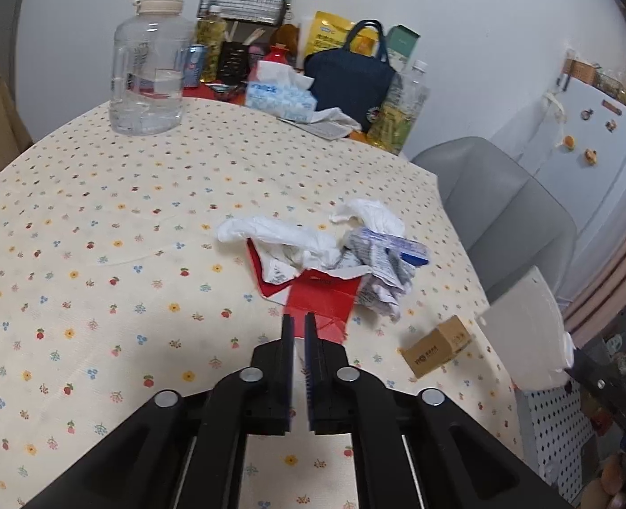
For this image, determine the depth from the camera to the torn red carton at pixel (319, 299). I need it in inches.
7.5
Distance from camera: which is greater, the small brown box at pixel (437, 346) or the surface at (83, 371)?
small brown box at pixel (437, 346)
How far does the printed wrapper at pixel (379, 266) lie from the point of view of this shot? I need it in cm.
18.5
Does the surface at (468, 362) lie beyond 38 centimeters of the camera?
nope
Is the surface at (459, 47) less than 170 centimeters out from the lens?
yep
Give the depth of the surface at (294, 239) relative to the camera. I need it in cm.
20.3
